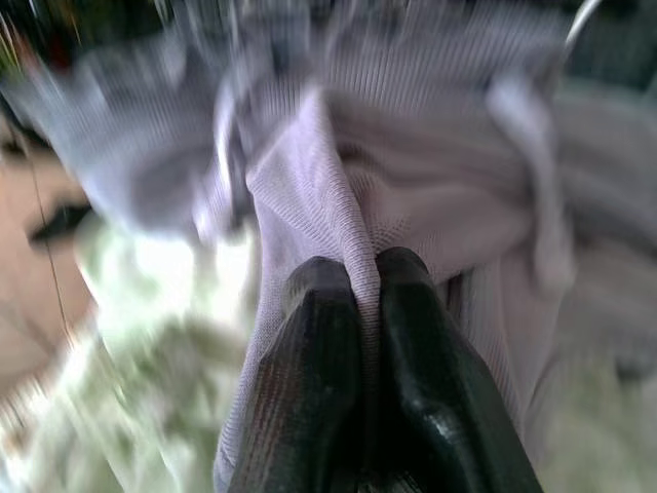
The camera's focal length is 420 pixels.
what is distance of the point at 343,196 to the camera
Roughly 8.0 centimetres

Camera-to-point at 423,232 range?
Roughly 9.8 centimetres

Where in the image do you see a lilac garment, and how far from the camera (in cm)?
410,206, 9.7 centimetres

